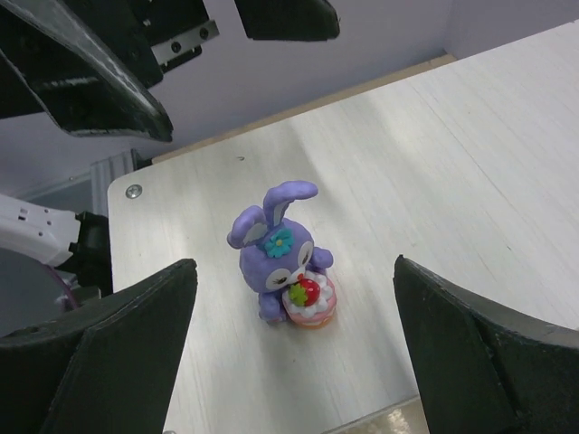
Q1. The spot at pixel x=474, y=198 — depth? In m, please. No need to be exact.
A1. 0.21 m.

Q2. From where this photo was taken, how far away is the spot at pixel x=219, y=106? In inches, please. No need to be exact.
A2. 29 in.

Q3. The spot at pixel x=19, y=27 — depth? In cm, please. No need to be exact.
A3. 14 cm.

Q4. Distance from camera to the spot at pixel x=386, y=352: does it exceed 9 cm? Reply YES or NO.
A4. YES.

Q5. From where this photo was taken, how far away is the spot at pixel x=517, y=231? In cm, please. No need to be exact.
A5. 20 cm.

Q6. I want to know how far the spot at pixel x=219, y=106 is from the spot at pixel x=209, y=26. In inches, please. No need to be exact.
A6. 22 in.

